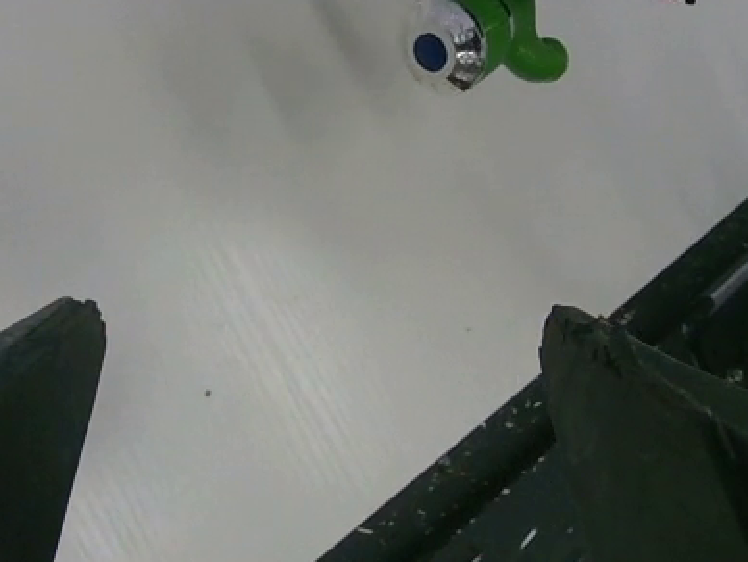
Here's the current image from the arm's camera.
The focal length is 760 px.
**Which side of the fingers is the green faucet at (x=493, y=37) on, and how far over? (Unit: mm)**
Right: 65 millimeters.

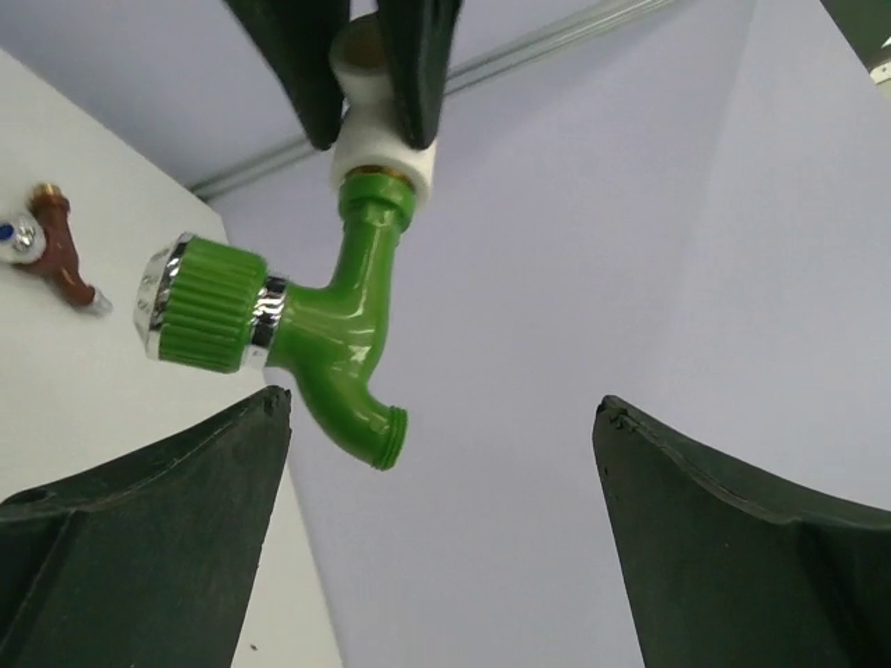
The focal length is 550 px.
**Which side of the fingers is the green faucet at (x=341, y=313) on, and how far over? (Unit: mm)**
Left: 29 millimeters.

